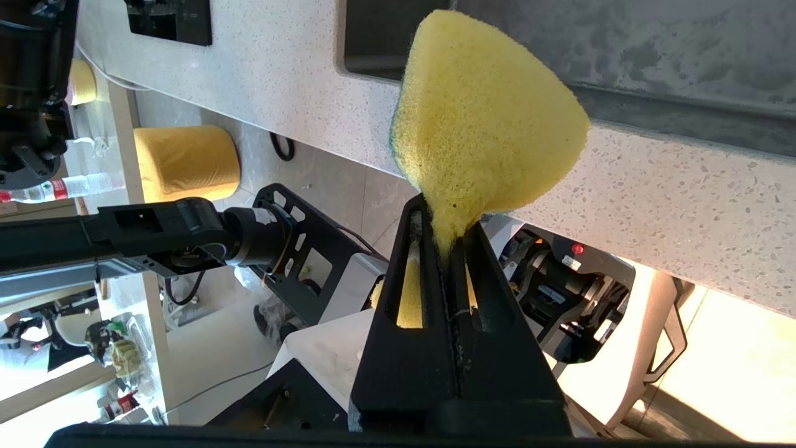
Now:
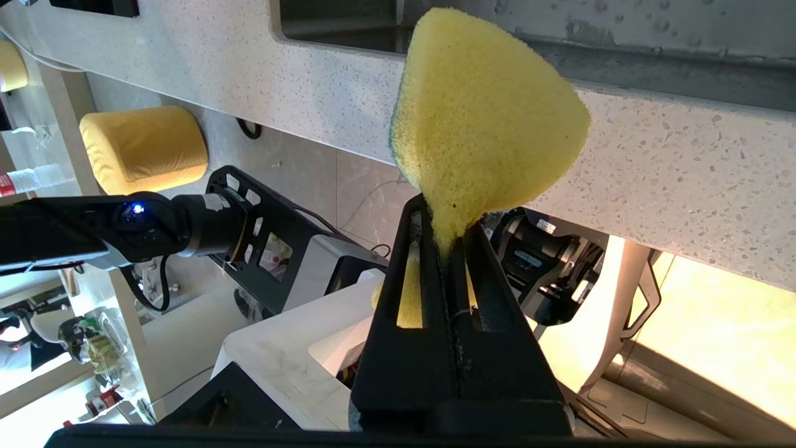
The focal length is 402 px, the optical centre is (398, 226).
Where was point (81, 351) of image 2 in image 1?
[105, 354]
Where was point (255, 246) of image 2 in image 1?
[296, 261]
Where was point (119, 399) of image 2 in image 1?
[135, 405]
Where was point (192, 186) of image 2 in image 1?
[223, 202]
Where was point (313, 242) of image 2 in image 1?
[354, 260]
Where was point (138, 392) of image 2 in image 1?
[154, 400]
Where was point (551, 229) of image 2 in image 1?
[576, 266]
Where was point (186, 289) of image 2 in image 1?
[205, 303]
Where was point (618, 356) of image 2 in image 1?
[639, 402]
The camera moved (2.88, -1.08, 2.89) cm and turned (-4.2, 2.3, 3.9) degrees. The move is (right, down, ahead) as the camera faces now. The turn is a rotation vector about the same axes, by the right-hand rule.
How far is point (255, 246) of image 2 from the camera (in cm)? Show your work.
Same point in image 1: (296, 261)
Lens distortion: small
Corrected for the turn = (296, 261) rotated by (4.2, -2.3, -3.9) degrees = (281, 239)
Shift in x = 281 - 255 = 26 px
Pixels from centre = 281 - 398 = -117 px
Depth = (focal length * move right - pixels from centre * move ahead) / shift = (402 * 2.88 - (-117) * 2.89) / 26 = (1157.76 - (-338.13)) / 26 = 1495.89 / 26 = 57.5 cm
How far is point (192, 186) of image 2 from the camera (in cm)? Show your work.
Same point in image 1: (223, 202)
Lens distortion: small
Corrected for the turn = (223, 202) rotated by (4.2, -2.3, -3.9) degrees = (200, 184)
Shift in x = 200 - 192 = 8 px, too small to triangulate
Depth by eye ~ 222.2 cm
